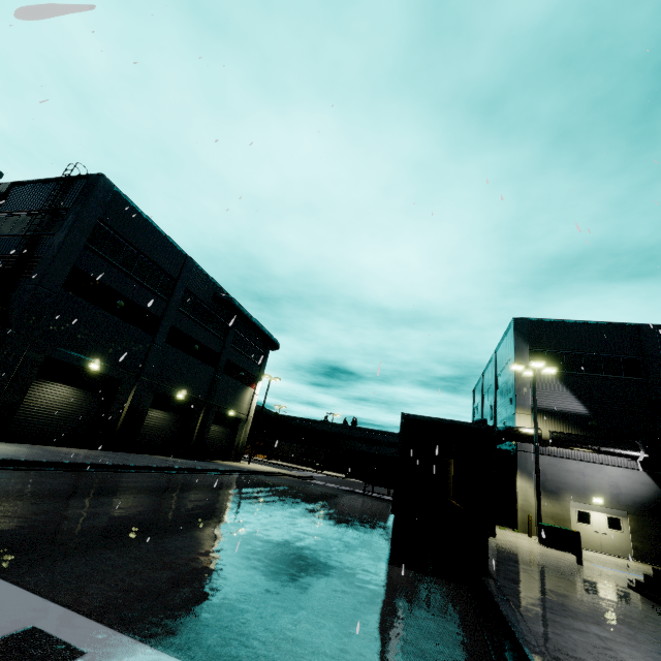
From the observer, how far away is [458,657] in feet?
15.6

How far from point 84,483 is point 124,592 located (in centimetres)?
879

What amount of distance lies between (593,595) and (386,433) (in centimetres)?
7297

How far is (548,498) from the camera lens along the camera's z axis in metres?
21.2

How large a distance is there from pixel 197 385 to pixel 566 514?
28.3m

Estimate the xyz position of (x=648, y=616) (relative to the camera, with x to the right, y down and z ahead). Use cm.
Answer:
(747, 672, 778)

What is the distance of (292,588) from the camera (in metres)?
6.07

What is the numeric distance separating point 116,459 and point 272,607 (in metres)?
16.6

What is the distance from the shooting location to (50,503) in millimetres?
8344

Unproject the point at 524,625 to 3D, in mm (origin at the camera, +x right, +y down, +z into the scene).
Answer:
(3305, 5032, 5641)

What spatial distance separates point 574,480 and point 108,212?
3363 cm

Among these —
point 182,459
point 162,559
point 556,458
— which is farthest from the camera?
point 182,459

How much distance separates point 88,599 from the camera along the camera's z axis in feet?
14.4

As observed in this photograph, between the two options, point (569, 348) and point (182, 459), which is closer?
point (569, 348)

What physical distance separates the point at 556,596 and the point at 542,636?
3.47 metres

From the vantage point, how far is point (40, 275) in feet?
55.3

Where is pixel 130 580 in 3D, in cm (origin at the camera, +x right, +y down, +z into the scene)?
(-310, 389, 513)

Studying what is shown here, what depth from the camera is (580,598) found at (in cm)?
816

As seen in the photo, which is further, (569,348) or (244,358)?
(244,358)

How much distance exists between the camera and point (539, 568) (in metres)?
10.8

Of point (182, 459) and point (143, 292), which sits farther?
point (182, 459)

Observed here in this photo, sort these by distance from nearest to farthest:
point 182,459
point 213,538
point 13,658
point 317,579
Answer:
point 13,658
point 317,579
point 213,538
point 182,459

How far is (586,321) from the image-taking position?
80.7 feet
